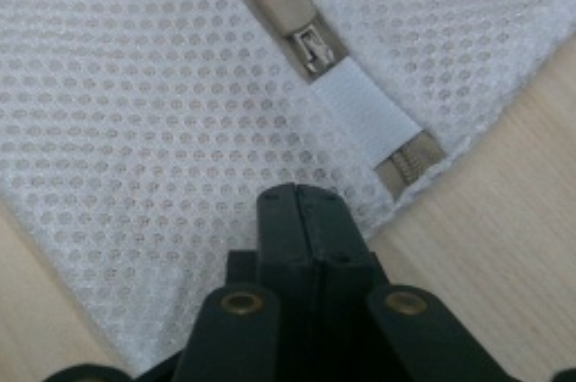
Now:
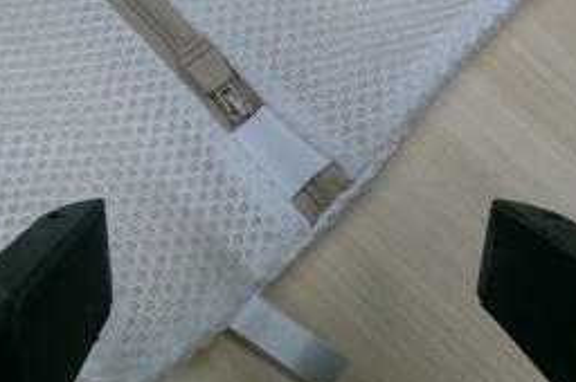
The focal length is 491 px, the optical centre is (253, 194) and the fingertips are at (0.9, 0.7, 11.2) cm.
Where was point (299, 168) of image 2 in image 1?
[386, 133]
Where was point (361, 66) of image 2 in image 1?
[466, 20]
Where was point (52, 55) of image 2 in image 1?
out of view
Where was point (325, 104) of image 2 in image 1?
[421, 61]
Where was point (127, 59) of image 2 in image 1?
out of view
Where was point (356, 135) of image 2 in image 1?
[456, 102]
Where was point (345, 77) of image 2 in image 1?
[447, 32]
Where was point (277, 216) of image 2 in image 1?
[357, 188]
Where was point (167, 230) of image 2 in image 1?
[226, 191]
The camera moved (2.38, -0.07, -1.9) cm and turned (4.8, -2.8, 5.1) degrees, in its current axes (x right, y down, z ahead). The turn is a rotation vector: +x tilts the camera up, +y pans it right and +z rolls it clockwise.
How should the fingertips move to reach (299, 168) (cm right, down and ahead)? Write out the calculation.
Match in image 1: (386, 133)
Lens distortion: small
Without the rotation = (386, 133) rotated by (-4.8, 2.8, -5.1) degrees = (407, 161)
Disparity in x = 407 - 299 = 108 px
Pixels from centre = 407 - 253 = 154 px
Depth = (focal length · move right - pixels from centre · move ahead) / disparity = (491 · 2.38 - 154 · (-1.9)) / 108 = (1168.58 - (-292.6)) / 108 = 1461.18 / 108 = 13.5 cm
Right of the camera = (x - centre x) · depth / focal length = (299 - 253) · 13.5 / 491 = 1.3 cm
Down from the camera = (y - centre y) · depth / focal length = (168 - 194) · 13.5 / 491 = -0.7 cm
From the fingertips = (right, down, depth) - fingertips = (1.3, -0.7, 13.5) - (0.9, 0.7, 11.2) = (0.4, -1.4, 2.3) cm
Would the fingertips close on that exact spot? no
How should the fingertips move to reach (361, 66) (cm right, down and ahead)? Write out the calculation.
Match in image 1: (466, 20)
Lens distortion: small
Without the rotation = (466, 20) rotated by (-4.8, 2.8, -5.1) degrees = (474, 43)
Disparity in x = 474 - 361 = 113 px
Pixels from centre = 474 - 253 = 221 px
Depth = (focal length · move right - pixels from centre · move ahead) / disparity = (491 · 2.38 - 221 · (-1.9)) / 113 = (1168.58 - (-419.9)) / 113 = 1588.48 / 113 = 14.1 cm
Right of the camera = (x - centre x) · depth / focal length = (361 - 253) · 14.1 / 491 = 3.1 cm
Down from the camera = (y - centre y) · depth / focal length = (66 - 194) · 14.1 / 491 = -3.7 cm
From the fingertips = (right, down, depth) - fingertips = (3.1, -3.7, 14.1) - (0.9, 0.7, 11.2) = (2.2, -4.4, 2.9) cm
Would the fingertips close on that exact spot? no
